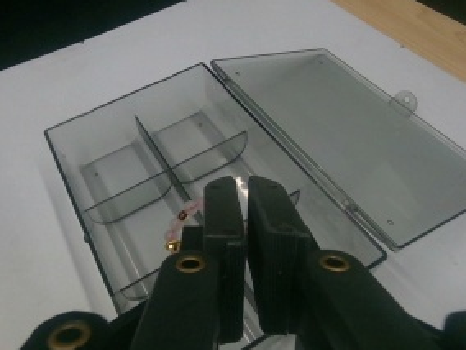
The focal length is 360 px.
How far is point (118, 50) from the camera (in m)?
0.367
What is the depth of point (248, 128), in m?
0.249
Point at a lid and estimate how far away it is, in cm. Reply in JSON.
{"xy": [397, 175], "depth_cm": 25.0}
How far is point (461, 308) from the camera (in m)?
0.196
